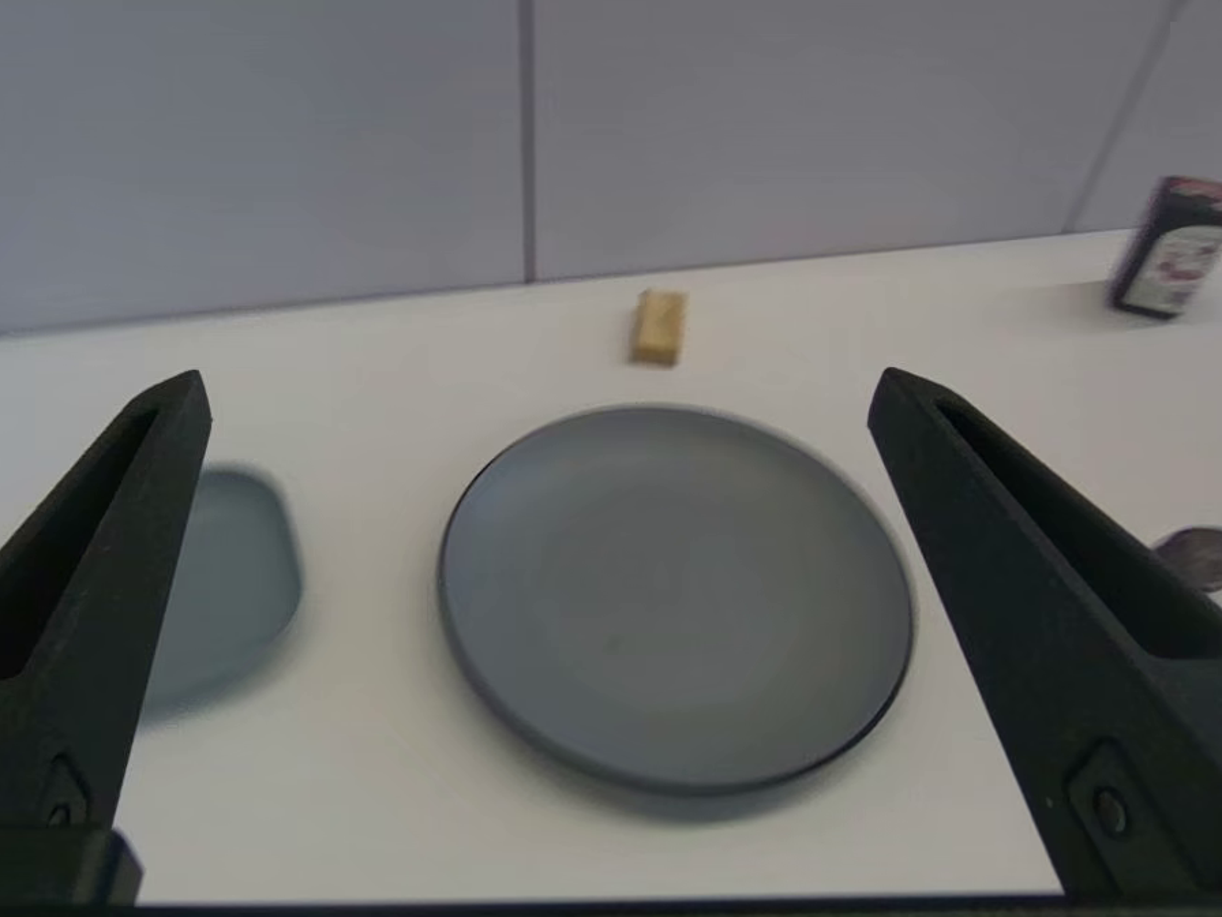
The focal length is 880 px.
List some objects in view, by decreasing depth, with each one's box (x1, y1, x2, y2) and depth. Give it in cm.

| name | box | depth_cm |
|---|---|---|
| small wooden block | [630, 289, 687, 367] | 56.1 |
| dark gray object | [145, 468, 301, 711] | 46.1 |
| gray round plate | [438, 407, 914, 793] | 43.0 |

